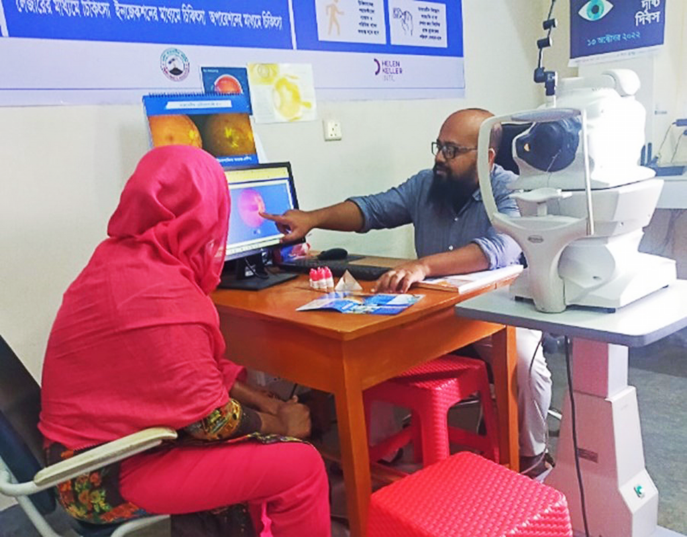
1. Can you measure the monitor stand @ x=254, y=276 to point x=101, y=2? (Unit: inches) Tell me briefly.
The distance from the monitor stand @ x=254, y=276 to point x=101, y=2 is 33.8 inches.
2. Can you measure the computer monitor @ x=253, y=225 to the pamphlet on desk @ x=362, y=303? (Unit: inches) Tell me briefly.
The distance from the computer monitor @ x=253, y=225 to the pamphlet on desk @ x=362, y=303 is 19.2 inches.
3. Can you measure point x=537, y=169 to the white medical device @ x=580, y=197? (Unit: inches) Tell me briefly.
The distance from point x=537, y=169 to the white medical device @ x=580, y=197 is 5.2 inches.
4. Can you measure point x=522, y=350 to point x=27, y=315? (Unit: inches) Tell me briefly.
The distance from point x=522, y=350 to point x=27, y=315 is 53.6 inches.
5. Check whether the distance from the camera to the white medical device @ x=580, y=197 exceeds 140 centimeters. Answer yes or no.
Yes.
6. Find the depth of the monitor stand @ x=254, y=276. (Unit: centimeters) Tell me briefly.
The estimated depth of the monitor stand @ x=254, y=276 from the camera is 258.8 centimeters.
